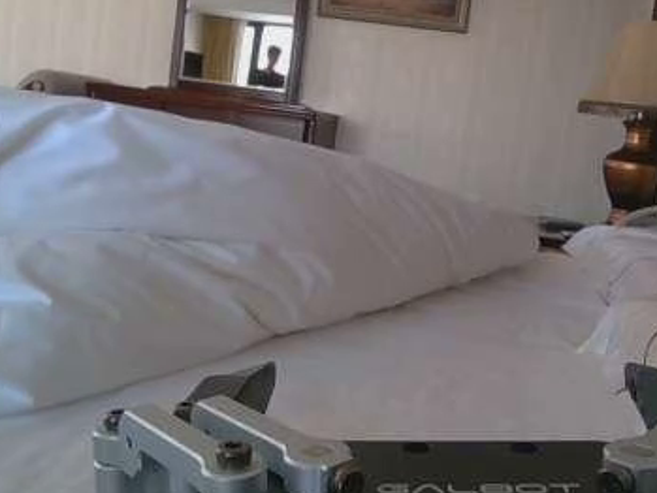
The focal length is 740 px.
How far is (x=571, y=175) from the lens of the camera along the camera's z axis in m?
3.705

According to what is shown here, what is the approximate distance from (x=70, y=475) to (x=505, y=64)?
11.490ft

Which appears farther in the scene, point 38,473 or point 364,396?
point 364,396

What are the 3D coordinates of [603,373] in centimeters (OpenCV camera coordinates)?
(35.3, 16.5, 92.4)

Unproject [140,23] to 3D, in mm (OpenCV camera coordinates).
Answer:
(-1020, -1222, 4097)

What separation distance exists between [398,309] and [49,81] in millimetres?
2783

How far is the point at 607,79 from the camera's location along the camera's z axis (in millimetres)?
2377

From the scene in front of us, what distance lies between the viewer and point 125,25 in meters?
4.118

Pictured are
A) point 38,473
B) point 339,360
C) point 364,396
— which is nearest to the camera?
point 38,473

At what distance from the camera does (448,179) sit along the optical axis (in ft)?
12.616

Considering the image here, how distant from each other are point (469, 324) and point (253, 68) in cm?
310.7

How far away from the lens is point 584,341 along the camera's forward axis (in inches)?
42.49

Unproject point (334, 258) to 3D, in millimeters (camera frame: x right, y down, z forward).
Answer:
(8, 15, 942)

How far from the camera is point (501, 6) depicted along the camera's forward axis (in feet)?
12.015

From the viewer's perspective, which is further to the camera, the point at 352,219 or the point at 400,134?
the point at 400,134

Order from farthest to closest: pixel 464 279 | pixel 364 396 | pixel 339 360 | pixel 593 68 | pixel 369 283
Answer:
pixel 593 68, pixel 464 279, pixel 369 283, pixel 339 360, pixel 364 396

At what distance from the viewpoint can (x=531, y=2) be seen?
11.898 ft

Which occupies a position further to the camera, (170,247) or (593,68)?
(593,68)

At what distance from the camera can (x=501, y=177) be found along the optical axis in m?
3.789

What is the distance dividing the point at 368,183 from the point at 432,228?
5.84 inches

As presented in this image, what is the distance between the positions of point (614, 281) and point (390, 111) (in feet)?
8.552

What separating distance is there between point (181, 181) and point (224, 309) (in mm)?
152

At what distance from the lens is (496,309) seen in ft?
4.040
